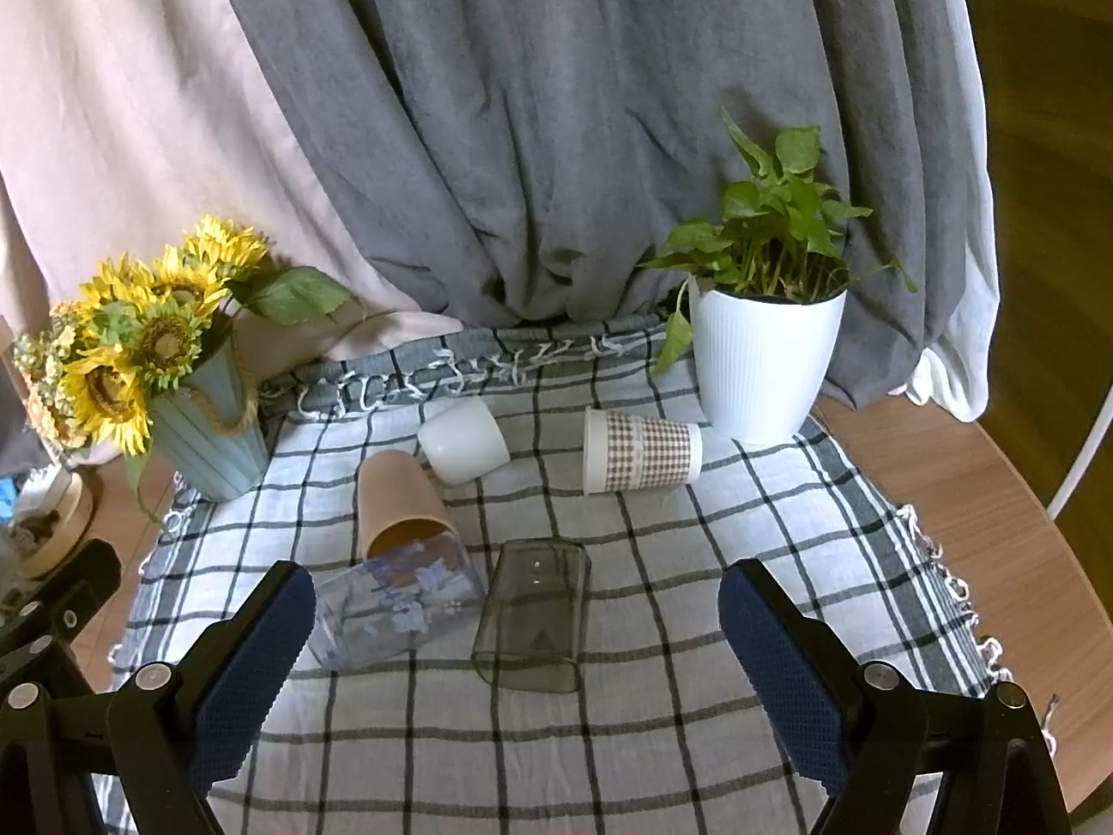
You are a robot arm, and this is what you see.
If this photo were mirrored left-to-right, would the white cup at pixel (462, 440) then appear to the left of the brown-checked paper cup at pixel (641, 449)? no
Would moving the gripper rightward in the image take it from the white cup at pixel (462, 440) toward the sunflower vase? no
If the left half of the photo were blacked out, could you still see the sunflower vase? no
